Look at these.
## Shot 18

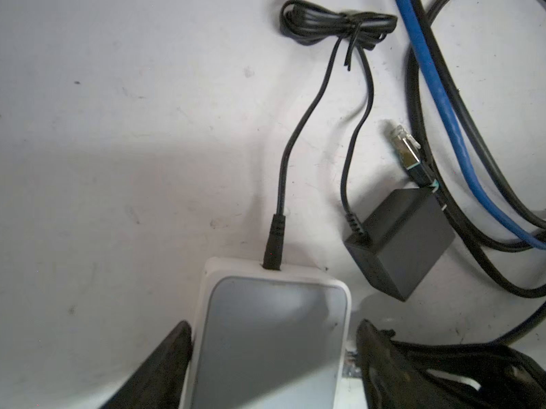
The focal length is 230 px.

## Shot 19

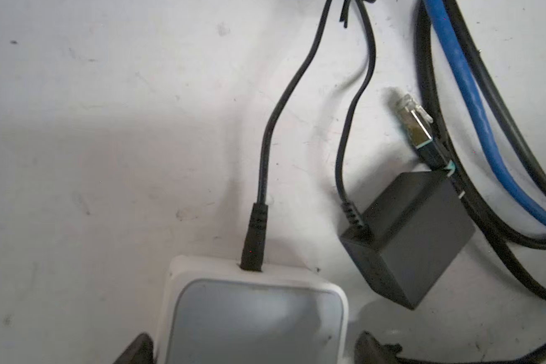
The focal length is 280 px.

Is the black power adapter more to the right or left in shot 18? right
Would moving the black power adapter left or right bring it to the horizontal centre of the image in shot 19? left
